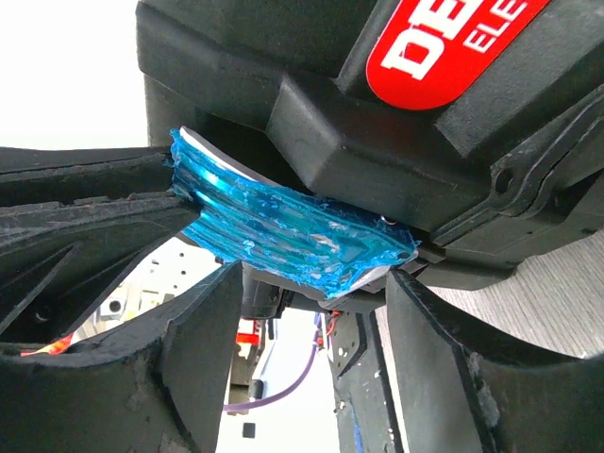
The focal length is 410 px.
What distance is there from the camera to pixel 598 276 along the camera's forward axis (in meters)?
0.182

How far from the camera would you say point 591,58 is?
0.242ft

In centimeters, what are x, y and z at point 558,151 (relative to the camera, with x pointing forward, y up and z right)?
(8.7, 1.7, 5.7)

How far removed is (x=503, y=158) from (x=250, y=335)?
86.3cm

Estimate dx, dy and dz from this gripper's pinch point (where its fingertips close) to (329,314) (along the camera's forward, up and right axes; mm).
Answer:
(339, -88, 30)

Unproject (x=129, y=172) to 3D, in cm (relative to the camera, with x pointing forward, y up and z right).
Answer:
(13.7, 1.8, -5.7)

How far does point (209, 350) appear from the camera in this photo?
0.352 feet

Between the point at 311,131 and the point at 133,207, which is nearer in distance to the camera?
the point at 311,131

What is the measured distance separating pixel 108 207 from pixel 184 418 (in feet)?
0.233

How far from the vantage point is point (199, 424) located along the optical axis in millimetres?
100

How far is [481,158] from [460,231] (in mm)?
24

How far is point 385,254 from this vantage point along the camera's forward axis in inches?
5.21

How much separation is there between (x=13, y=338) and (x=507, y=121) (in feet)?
0.545

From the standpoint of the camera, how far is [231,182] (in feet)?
0.413

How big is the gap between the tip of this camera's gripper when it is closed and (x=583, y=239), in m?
0.142

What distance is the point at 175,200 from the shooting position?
13.6 cm

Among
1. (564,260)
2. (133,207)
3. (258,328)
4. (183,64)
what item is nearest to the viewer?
(183,64)

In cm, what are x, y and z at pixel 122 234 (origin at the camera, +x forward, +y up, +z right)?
(13.7, -0.3, -5.9)

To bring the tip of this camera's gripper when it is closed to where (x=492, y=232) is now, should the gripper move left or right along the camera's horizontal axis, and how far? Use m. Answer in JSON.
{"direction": "right", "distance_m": 0.051}

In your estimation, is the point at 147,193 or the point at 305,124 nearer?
the point at 305,124

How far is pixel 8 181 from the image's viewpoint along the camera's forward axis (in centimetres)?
12.4

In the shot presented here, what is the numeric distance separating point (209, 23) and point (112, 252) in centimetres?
8.7

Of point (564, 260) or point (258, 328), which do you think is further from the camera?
point (258, 328)

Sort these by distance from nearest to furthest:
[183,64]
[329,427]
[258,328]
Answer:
[183,64]
[329,427]
[258,328]

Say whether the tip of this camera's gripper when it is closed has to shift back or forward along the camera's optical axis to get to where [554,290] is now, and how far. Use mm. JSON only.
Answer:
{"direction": "forward", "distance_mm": 55}

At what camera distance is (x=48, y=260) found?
0.441 ft

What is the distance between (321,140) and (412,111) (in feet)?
0.082
